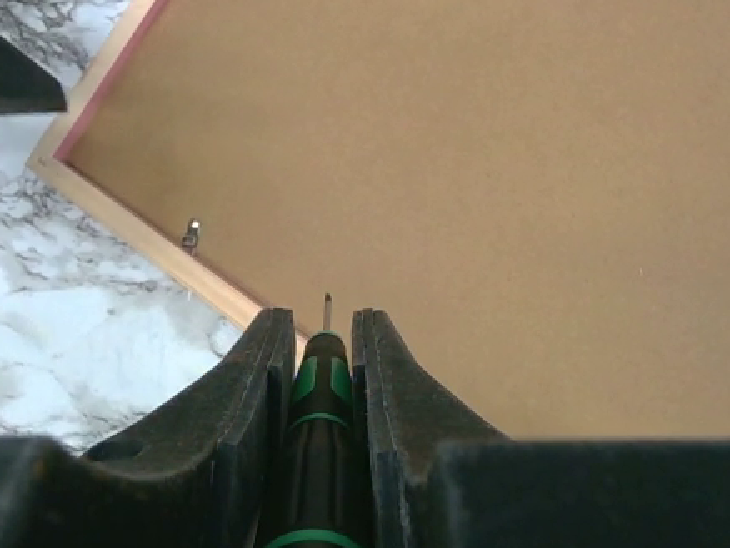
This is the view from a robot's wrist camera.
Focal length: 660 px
At what distance from the camera does the slim screwdriver near column 314, row 420 appear? Answer: Approx. 11.0 cm.
What's the range from the camera to point column 389, row 418? Answer: Approx. 8.6 cm.
Guess how far point column 314, row 508 is from the lens. Answer: Approx. 9.1 cm.
